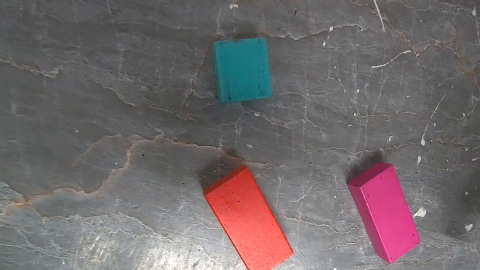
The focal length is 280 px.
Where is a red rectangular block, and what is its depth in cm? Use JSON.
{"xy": [246, 222], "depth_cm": 16.4}
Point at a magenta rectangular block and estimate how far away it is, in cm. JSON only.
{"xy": [383, 214], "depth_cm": 18.7}
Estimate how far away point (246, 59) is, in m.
0.15
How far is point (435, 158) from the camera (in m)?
0.21
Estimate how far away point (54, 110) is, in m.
0.15
